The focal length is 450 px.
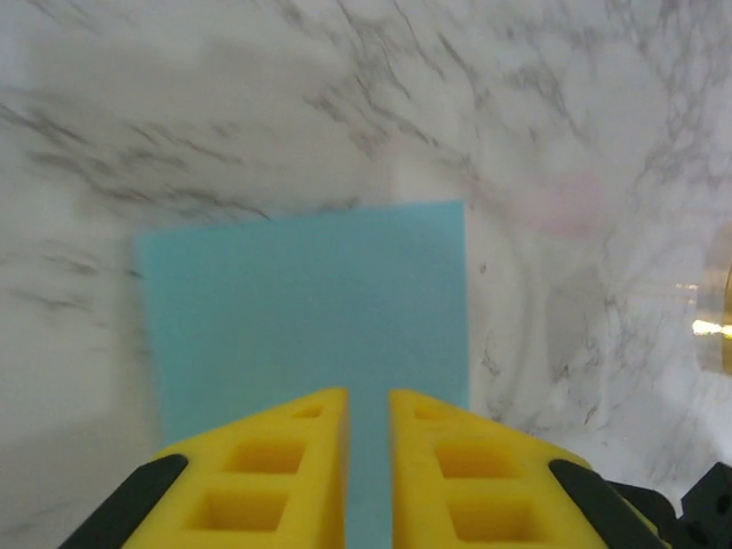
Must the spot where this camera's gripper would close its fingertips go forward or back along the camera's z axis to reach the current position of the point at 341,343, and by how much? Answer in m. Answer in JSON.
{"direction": "forward", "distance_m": 0.022}

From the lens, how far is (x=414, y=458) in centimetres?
6.3

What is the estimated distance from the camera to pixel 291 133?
10.1 centimetres

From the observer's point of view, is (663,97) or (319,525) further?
(663,97)

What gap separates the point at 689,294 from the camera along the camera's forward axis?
0.318m

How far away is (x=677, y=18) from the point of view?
0.246 meters

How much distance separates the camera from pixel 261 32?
94mm

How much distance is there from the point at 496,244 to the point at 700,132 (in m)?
0.240

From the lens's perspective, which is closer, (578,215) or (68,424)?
(68,424)

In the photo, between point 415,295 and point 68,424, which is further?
point 415,295

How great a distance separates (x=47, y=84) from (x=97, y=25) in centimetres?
1.3

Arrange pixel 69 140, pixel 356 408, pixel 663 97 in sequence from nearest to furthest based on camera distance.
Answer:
1. pixel 69 140
2. pixel 356 408
3. pixel 663 97

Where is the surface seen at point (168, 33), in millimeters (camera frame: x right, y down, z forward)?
(-37, -45, 83)

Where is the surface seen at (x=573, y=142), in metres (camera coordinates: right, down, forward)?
(0.087, -0.054, 0.185)

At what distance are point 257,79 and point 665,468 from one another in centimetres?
38.5

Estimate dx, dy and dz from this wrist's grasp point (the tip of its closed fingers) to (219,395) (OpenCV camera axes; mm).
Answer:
(-32, -3, 1)

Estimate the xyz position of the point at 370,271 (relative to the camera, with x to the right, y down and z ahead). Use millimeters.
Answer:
(1, 0, 121)

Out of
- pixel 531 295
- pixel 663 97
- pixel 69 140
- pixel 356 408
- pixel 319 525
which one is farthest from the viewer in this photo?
pixel 663 97

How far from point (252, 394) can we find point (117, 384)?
29mm

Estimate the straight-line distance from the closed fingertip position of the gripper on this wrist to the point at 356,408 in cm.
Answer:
2.9

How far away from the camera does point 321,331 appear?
113 mm

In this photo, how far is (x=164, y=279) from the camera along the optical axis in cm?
8.7

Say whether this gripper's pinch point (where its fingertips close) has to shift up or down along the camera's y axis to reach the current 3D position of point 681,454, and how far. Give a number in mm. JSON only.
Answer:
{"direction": "down", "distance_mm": 115}

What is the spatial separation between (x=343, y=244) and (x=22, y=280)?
0.066m

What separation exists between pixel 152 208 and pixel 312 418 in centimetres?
4.9

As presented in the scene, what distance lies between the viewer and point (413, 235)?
13.0cm

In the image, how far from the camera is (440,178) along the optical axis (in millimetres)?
135
